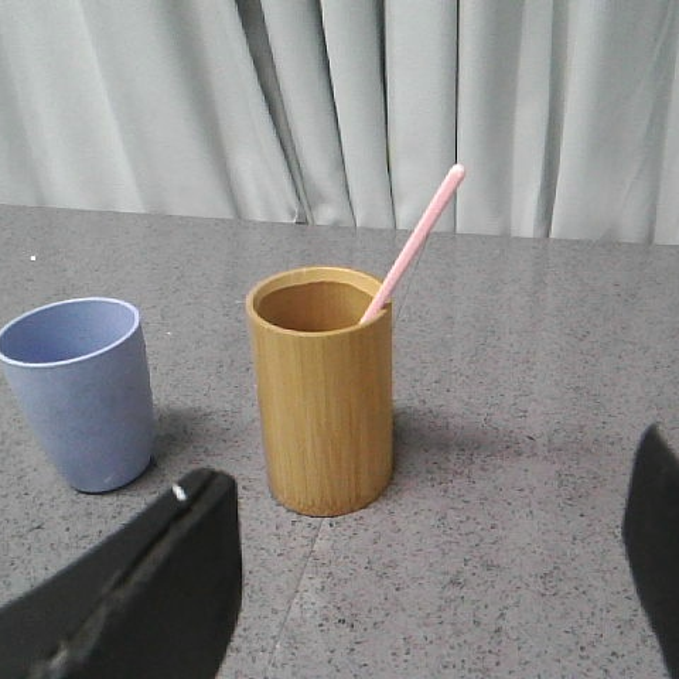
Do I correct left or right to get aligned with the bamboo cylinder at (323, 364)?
Left.
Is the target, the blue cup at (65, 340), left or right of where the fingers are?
Left.
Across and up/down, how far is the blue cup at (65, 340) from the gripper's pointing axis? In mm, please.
Left by 224 millimeters; down by 94 millimeters.
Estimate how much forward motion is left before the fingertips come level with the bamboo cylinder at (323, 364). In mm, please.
237 millimeters.
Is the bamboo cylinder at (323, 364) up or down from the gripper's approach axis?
Down.
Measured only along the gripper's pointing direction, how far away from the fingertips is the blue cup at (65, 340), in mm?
309 millimeters.
